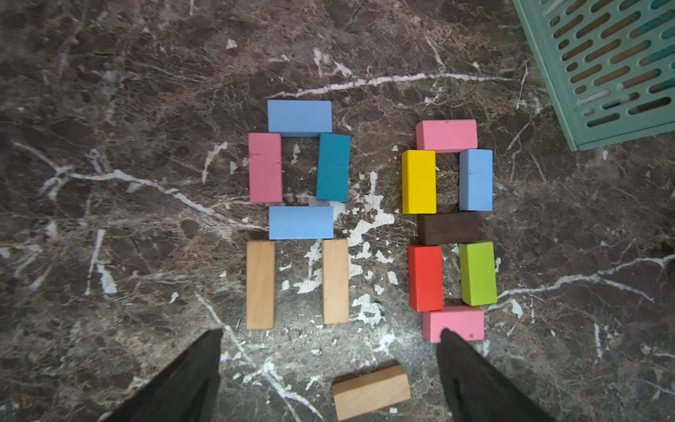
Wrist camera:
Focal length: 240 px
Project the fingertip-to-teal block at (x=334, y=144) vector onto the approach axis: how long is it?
6.6 in
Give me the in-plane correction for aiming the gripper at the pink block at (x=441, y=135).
4.5 in right / 1.7 in up
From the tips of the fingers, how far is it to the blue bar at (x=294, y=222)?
5.4 in
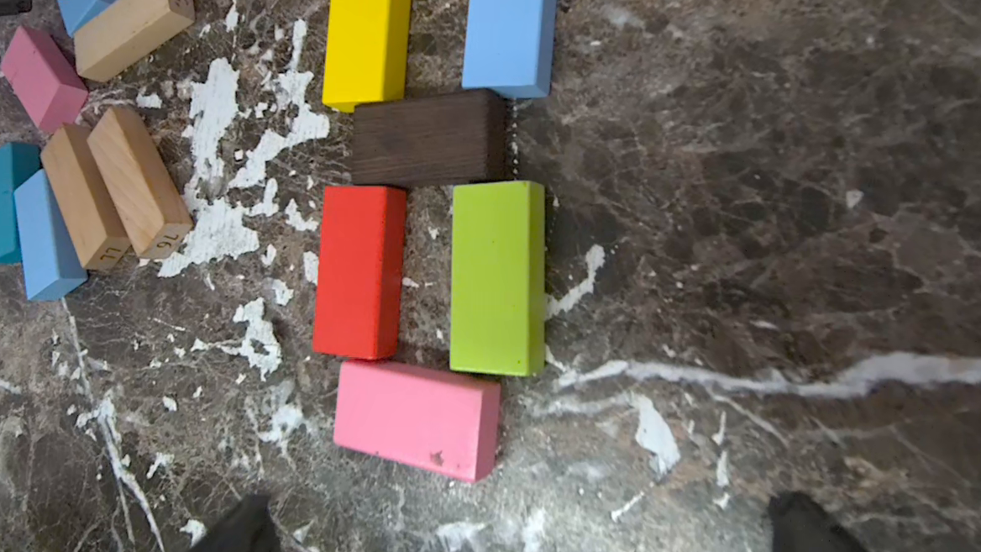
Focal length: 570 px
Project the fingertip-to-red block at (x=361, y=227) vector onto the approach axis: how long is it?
4.9 in
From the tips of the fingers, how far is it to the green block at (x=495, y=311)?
3.8 in
